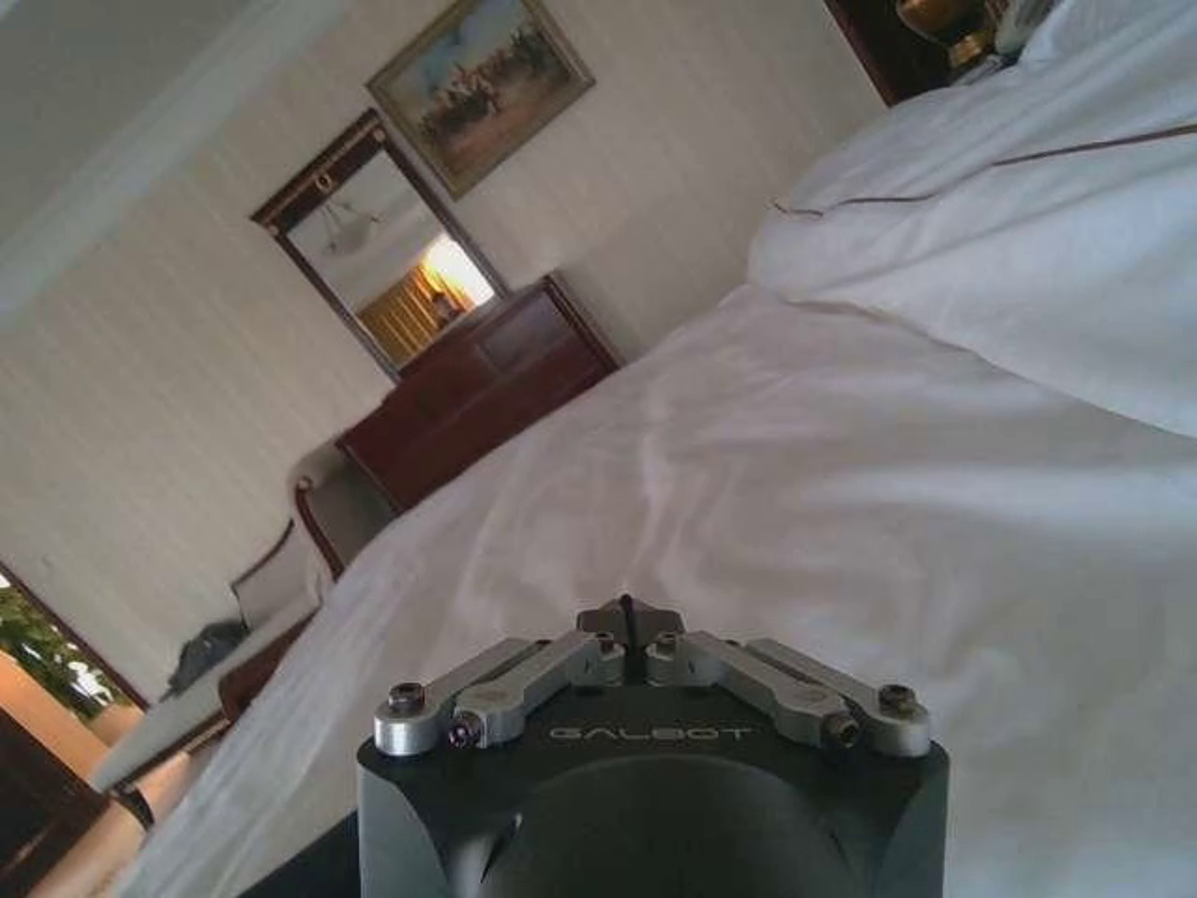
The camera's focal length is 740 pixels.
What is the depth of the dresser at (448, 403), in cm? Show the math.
Actual size ≈ 117.3 cm
Endpoints: (358, 464), (582, 314)
Size in the image = √((582 − 358)² + (464 − 314)²) = 270 px
Distance from the camera = focal length × actual size / size in the image = 740 × 117.3 / 270 = 321.5 cm
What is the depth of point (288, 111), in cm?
324.2
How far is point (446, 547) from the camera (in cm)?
106.9
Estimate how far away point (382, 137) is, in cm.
321.5
